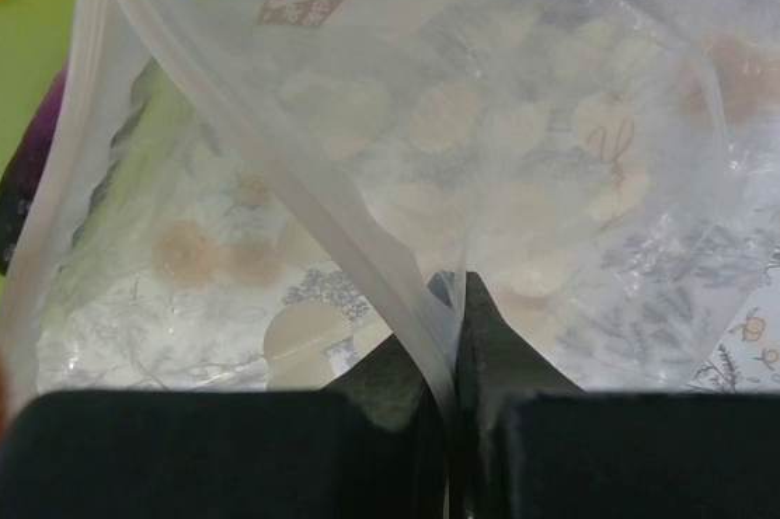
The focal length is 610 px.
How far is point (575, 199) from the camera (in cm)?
30.8
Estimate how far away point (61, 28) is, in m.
0.300
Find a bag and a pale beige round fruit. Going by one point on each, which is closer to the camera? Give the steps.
Bag: at (382, 105), depth ≈ 29.8 cm
Pale beige round fruit: at (307, 327), depth ≈ 33.1 cm
Comparison: 29.8 < 33.1
Answer: bag
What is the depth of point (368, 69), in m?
0.294
